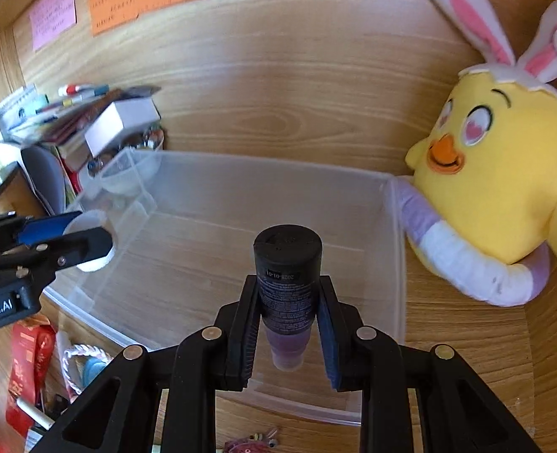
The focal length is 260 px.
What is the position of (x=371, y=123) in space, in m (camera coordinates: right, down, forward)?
(0.097, -0.107, 0.245)

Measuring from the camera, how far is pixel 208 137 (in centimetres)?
30.1

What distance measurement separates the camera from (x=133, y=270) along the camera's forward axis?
22.0 cm

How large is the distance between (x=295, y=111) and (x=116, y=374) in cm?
26.8

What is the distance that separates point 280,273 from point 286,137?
8.78 inches

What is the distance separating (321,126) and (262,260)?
0.21 meters

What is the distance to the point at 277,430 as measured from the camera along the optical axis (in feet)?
0.43

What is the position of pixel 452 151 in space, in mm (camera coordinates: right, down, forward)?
(115, -49, 139)

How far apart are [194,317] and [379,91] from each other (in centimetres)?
26.4

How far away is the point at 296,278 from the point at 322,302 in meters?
0.02

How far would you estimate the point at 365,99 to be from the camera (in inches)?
8.96

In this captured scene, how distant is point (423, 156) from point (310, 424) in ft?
0.69

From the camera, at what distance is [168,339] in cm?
17.6

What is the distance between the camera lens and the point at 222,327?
3.29 inches

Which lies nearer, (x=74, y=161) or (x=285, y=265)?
(x=285, y=265)

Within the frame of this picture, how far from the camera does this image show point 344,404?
0.14 metres

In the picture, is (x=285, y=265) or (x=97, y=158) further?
(x=97, y=158)

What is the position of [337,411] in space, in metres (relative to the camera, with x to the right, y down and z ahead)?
(0.023, 0.074, 0.083)

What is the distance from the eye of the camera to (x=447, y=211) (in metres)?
0.14

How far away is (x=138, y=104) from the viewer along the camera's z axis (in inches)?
9.92

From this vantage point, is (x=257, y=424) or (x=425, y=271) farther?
(x=425, y=271)

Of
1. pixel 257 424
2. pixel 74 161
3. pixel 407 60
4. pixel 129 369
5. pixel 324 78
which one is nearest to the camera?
pixel 129 369

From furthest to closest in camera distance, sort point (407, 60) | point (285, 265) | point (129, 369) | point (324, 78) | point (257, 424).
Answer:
point (324, 78)
point (407, 60)
point (257, 424)
point (285, 265)
point (129, 369)
